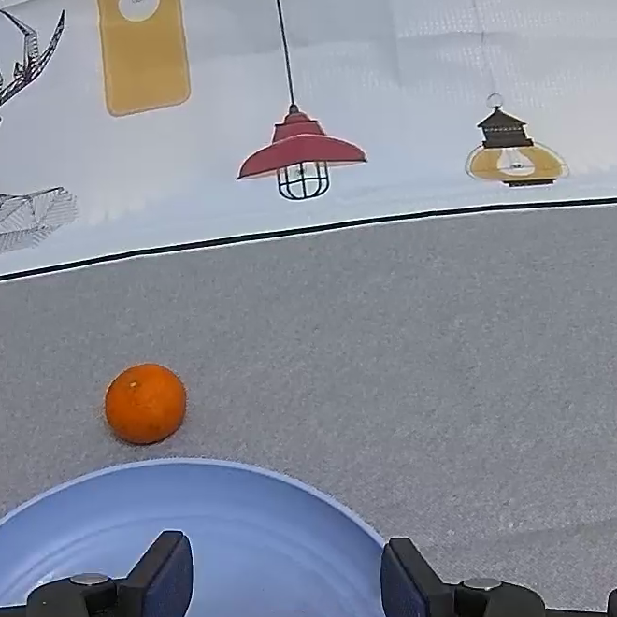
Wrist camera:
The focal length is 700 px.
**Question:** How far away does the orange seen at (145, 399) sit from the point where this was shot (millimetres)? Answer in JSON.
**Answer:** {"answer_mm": 305}

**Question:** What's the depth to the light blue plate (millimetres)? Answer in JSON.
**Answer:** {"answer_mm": 259}

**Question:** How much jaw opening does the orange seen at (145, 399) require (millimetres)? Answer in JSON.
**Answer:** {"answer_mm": 37}

